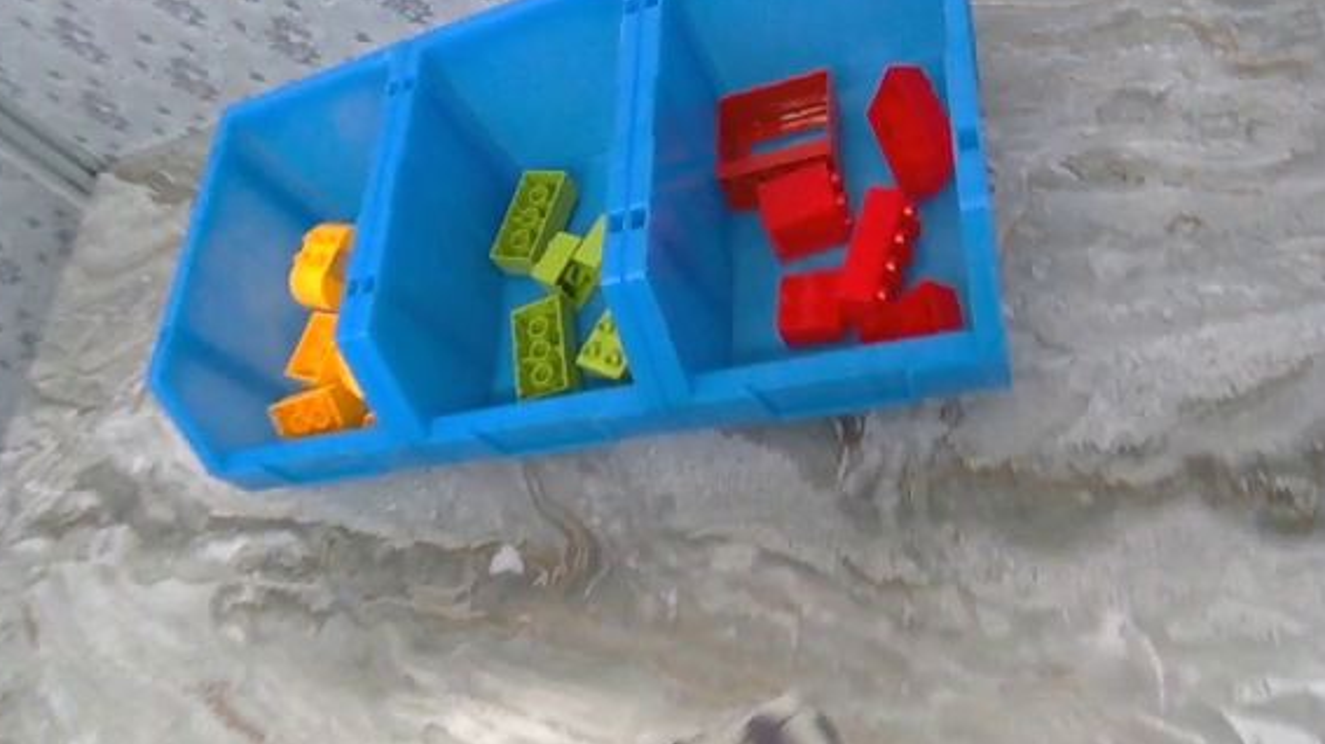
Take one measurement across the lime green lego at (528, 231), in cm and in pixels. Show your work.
True size ≈ 7.2 cm
Opposite edges: (508, 273), (558, 172)
Size in pixels = √((558 − 508)² + (273 − 172)²) = 113 px
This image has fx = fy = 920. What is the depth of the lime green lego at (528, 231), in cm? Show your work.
Depth = focal length × true size ÷ size in pixels = 920 × 7.2 ÷ 113 = 58.6 cm
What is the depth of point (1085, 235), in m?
0.438
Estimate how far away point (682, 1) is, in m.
0.478
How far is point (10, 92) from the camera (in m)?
0.814
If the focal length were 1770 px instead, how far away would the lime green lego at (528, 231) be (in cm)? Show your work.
Depth = focal length × true size ÷ size in pixels = 1770 × 7.2 ÷ 113 = 112.8 cm
